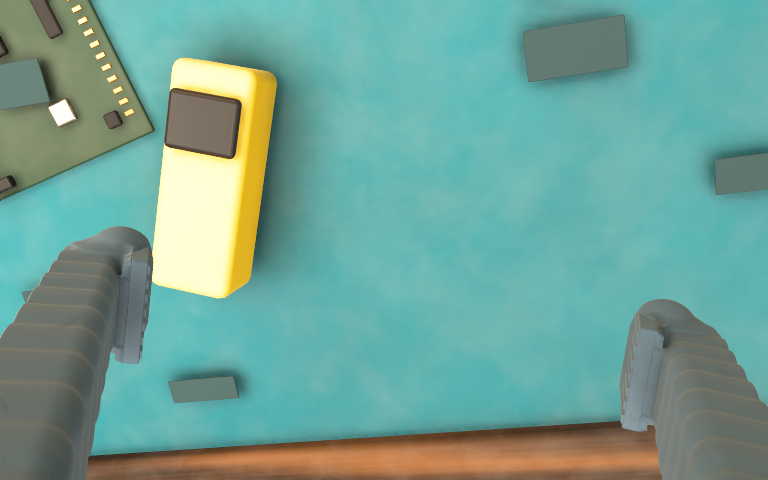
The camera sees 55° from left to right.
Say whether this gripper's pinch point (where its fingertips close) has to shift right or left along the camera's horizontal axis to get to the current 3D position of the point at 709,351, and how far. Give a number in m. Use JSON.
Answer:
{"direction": "right", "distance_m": 0.107}

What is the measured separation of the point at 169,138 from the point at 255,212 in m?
0.083

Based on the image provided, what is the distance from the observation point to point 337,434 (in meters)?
0.617

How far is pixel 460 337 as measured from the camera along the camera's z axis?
0.573m

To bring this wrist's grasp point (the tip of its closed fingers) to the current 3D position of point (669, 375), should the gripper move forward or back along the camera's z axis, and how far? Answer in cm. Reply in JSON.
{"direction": "back", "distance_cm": 7.1}

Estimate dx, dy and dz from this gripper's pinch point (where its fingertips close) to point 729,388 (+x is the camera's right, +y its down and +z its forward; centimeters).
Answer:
(9.5, 0.9, -9.7)

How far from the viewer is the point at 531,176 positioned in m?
0.526

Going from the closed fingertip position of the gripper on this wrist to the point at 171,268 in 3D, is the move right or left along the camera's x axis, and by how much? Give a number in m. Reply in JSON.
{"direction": "left", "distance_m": 0.150}

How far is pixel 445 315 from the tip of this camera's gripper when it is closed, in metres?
0.273

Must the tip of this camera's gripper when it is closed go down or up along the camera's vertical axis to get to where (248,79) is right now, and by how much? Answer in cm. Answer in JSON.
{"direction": "up", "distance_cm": 13.7}

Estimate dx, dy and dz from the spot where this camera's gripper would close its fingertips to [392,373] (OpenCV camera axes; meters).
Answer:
(0.005, 0.075, 0.290)

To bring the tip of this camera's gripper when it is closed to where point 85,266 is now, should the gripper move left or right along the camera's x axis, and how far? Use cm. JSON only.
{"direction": "left", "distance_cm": 10.2}

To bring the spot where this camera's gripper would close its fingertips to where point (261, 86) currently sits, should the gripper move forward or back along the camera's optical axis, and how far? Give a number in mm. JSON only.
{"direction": "forward", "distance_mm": 191}

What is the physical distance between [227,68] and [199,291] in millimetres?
154

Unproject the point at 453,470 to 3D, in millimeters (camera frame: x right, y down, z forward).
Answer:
(56, 186, 592)

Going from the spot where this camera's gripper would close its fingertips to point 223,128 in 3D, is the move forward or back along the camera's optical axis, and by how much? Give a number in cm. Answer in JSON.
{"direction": "forward", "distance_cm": 17.7}

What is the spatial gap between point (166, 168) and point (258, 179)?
6.4 centimetres

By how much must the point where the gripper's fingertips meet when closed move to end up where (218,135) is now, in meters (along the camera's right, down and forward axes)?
(-0.110, -0.101, 0.178)

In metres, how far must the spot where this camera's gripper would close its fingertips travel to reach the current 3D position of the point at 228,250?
0.230

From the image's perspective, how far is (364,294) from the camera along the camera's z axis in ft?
1.882
